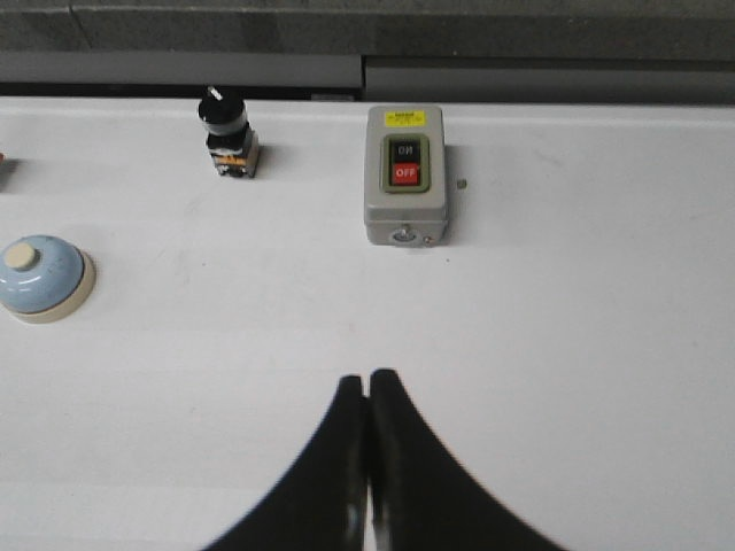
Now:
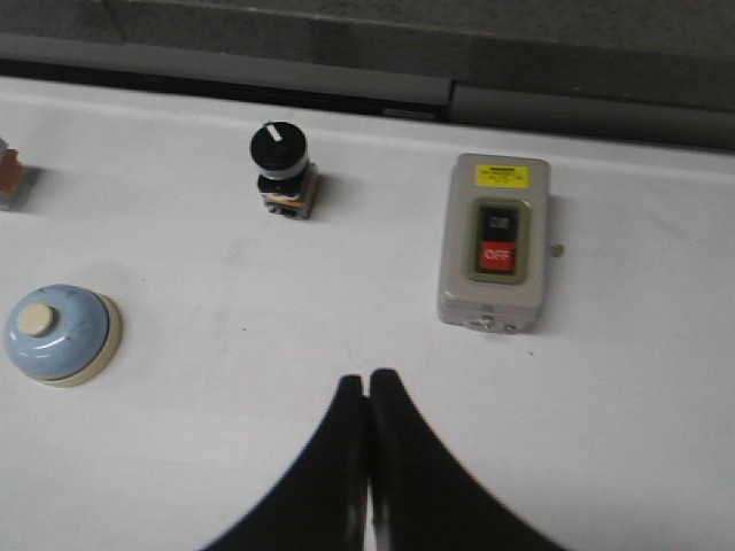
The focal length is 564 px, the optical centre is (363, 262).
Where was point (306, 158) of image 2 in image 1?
[245, 117]
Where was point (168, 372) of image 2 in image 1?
[138, 303]
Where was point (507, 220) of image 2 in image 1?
[411, 148]
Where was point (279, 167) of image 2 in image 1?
[223, 121]
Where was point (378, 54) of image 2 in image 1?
[299, 37]
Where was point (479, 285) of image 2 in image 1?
[394, 195]
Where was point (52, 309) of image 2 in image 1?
[34, 249]
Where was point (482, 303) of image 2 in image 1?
[398, 209]
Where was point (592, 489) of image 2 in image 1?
[502, 352]
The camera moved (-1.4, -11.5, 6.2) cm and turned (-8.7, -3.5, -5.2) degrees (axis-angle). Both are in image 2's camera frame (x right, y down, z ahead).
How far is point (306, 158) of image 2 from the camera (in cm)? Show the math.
In image 1: (245, 117)
Lens distortion: small
Corrected for the turn = (245, 117) rotated by (8.7, 3.5, 5.2) degrees = (293, 14)
Disparity in y = 14 - 158 = -144 px
Pixels from centre = 14 - 262 = -248 px
Depth = (focal length · move down - pixels from centre · move ahead) / disparity = (564 · (-11.5) - (-248) · 6.2) / (-144) = (-6486 - (-1537.6)) / (-144) = -4948.4 / (-144) = 34.4 cm
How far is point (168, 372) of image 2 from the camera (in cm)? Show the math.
In image 1: (138, 303)
Lens distortion: small
Corrected for the turn = (138, 303) rotated by (8.7, 3.5, 5.2) degrees = (178, 199)
Disparity in y = 199 - 372 = -173 px
Pixels from centre = 199 - 262 = -63 px
Depth = (focal length · move down - pixels from centre · move ahead) / disparity = (564 · (-11.5) - (-63) · 6.2) / (-173) = (-6486 - (-390.6)) / (-173) = -6095.4 / (-173) = 35.2 cm
